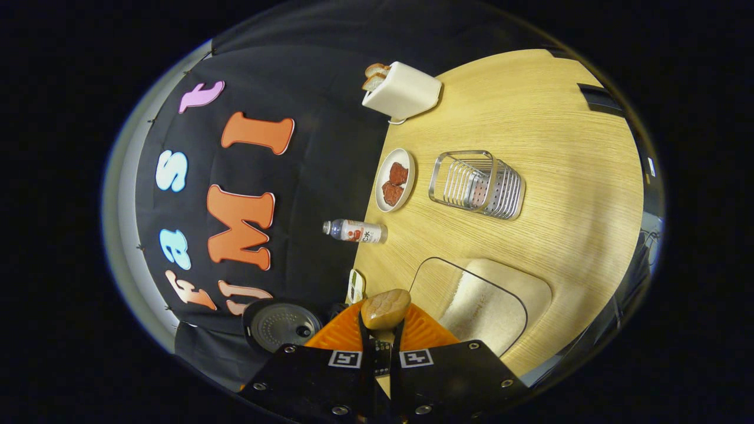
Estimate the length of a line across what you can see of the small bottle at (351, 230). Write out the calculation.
Real size ≈ 19.3 cm
Opposite edges: (323, 227), (386, 234)
Size in the image = √((386 − 323)² + (234 − 227)²) = 63 px
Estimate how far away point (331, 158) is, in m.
0.71
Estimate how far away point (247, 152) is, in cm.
56.5
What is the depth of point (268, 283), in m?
0.71
